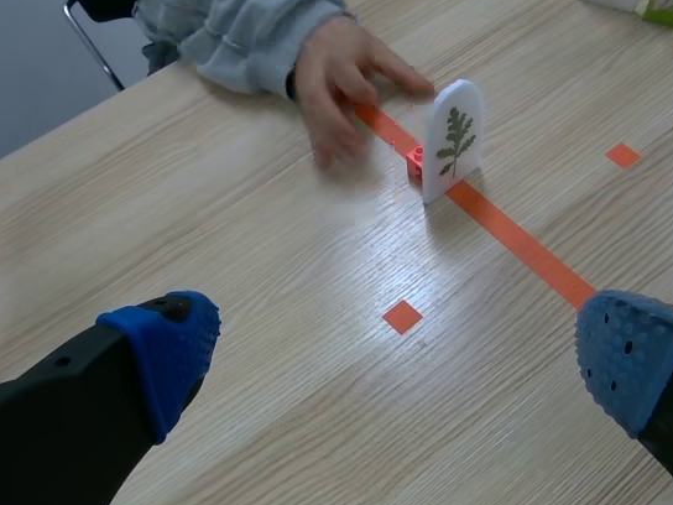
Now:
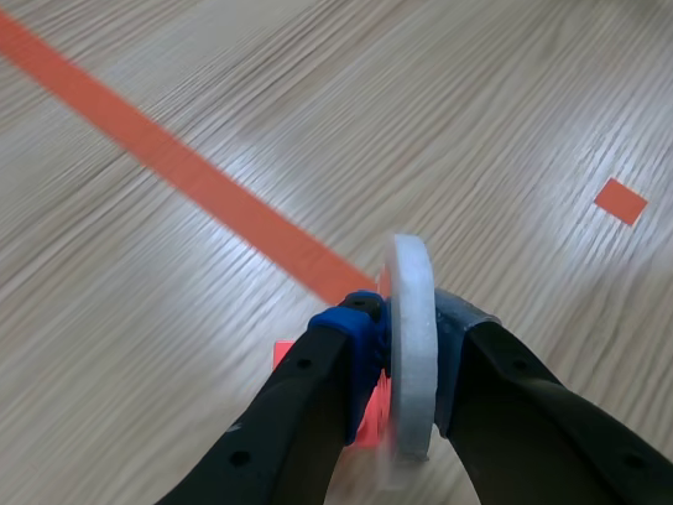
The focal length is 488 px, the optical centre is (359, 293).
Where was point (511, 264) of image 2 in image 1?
[543, 181]
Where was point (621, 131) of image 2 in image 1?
[640, 119]
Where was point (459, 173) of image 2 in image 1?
[526, 134]
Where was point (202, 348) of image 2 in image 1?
[372, 199]
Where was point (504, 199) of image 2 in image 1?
[549, 149]
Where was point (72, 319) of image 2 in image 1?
[315, 181]
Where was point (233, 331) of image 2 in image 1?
[388, 194]
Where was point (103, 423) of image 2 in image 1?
[323, 223]
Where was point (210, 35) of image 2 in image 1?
[401, 54]
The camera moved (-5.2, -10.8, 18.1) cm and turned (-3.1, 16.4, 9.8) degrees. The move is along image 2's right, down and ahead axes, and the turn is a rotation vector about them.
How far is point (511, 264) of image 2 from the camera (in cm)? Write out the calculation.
Match in image 1: (543, 181)
Lens distortion: small
With the camera's turn undone = (543, 181) rotated by (3.1, -16.4, -9.8) degrees = (375, 143)
Parallax in x = 375 - 511 = -136 px
Pixels from centre = 375 - 359 = 16 px
Depth = (focal length × move right - pixels from centre × move ahead) / parallax = (488 × (-5.2) - 16 × 18.1) / (-136) = (-2537.6 - 289.6) / (-136) = -2827.2 / (-136) = 20.8 cm
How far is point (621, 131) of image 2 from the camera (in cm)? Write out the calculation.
Match in image 1: (640, 119)
Lens distortion: small
With the camera's turn undone = (640, 119) rotated by (3.1, -16.4, -9.8) degrees = (449, 78)
Parallax in x = 449 - 621 = -172 px
Pixels from centre = 449 - 359 = 90 px
Depth = (focal length × move right - pixels from centre × move ahead) / parallax = (488 × (-5.2) - 90 × 18.1) / (-172) = (-2537.6 - 1629) / (-172) = -4166.6 / (-172) = 24.2 cm
